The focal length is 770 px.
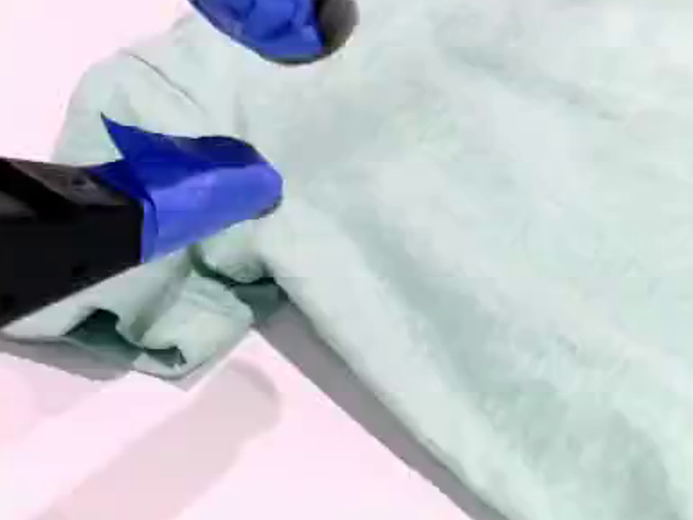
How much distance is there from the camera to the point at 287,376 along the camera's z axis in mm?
140

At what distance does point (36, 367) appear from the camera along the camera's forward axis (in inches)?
5.76

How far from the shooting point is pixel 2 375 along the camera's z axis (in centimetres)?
14.6

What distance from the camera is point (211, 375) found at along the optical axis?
14.2 cm

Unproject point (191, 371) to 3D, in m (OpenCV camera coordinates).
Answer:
(-0.028, 0.022, 0.142)

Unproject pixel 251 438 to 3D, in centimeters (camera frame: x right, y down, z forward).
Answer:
(-1.6, 3.2, 13.3)

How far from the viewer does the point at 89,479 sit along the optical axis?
129 mm

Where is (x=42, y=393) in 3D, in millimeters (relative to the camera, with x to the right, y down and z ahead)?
(-54, 26, 142)

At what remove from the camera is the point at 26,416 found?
139mm

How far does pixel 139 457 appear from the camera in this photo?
0.132m

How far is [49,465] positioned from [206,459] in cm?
2.6

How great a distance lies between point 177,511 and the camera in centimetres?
12.5

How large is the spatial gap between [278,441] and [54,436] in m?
0.038

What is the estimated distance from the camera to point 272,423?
13.4 centimetres
